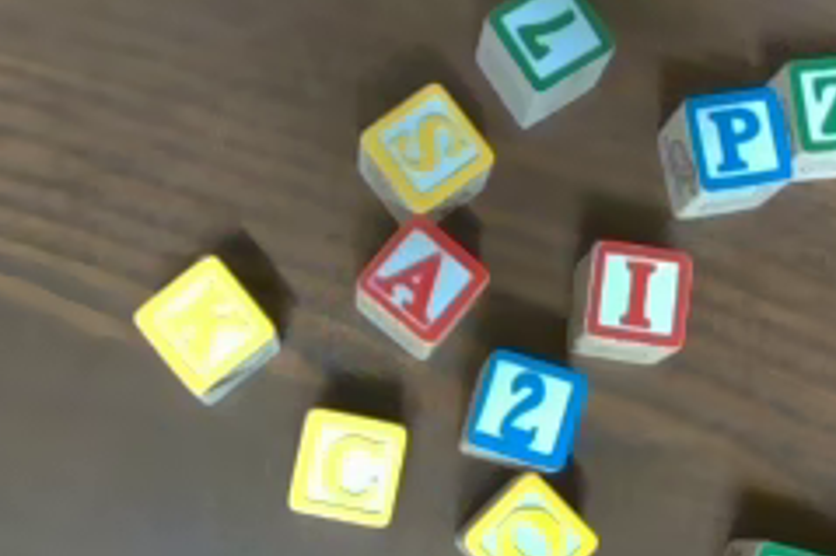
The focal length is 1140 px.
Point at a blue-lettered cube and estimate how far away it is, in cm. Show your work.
Location: (522, 414)
Endpoints: (475, 397), (574, 430)
Span in pixels = sqrt((574 - 475)**2 + (430 - 397)**2) = 104 px
Actual span ~ 3.1 cm
Depth = focal length * actual span / span in pixels = 1140 * 3.1 / 104 = 34.0 cm
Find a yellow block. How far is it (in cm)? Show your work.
Location: (351, 445)
Endpoints: (297, 458), (400, 478)
Span in pixels = sqrt((400 - 297)**2 + (478 - 458)**2) = 105 px
Actual span ~ 3.0 cm
Depth = focal length * actual span / span in pixels = 1140 * 3.0 / 105 = 32.6 cm
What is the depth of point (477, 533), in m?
0.329
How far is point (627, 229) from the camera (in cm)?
37.0
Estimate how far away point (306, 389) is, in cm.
35.7
